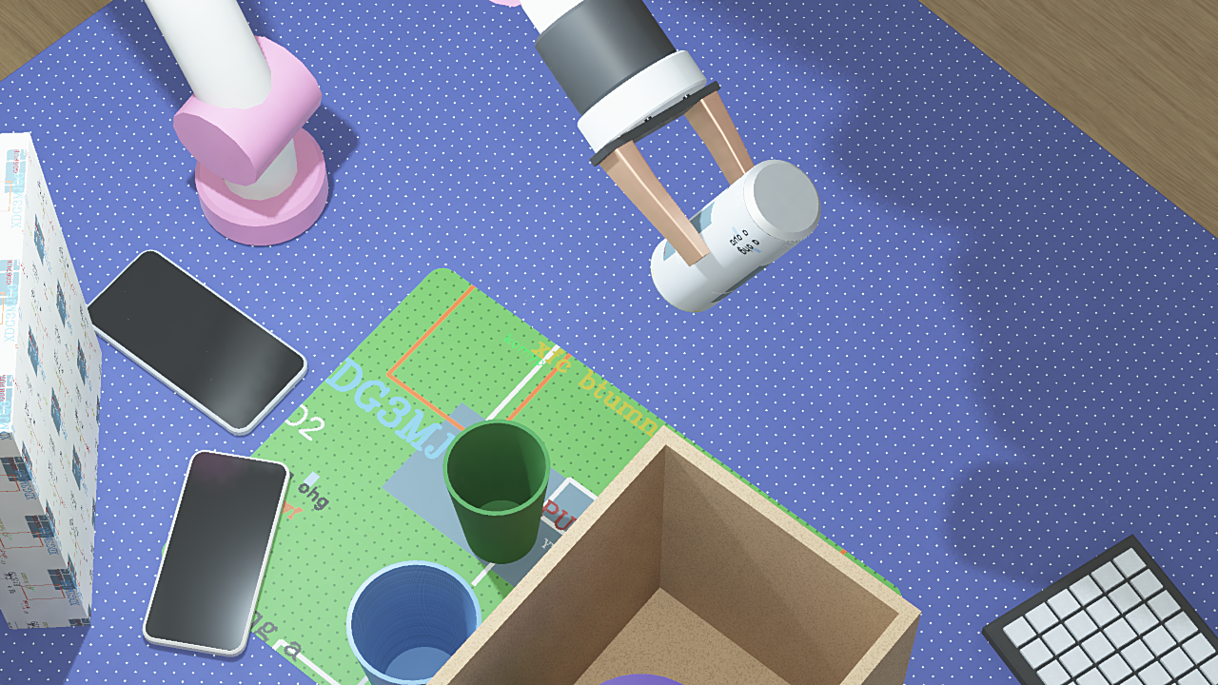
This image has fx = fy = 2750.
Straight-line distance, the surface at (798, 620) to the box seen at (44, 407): 1.6 feet.
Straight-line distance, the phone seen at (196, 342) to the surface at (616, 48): 1.6 feet.
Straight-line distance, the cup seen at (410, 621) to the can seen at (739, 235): 1.3 feet.
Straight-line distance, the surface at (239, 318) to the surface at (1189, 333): 2.3 feet.
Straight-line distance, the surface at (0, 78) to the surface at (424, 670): 5.2 feet.
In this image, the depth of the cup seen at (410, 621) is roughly 6.1 feet.
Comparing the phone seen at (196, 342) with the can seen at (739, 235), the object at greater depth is the phone.
